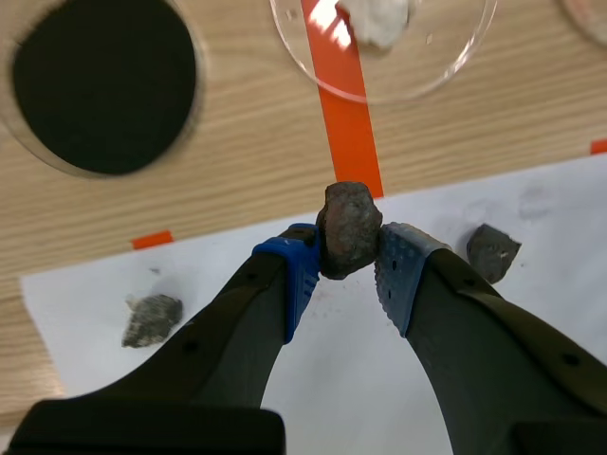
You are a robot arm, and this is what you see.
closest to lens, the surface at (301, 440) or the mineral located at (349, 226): the mineral located at (349, 226)
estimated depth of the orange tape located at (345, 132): 16.8 centimeters
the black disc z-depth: 16.0 centimeters
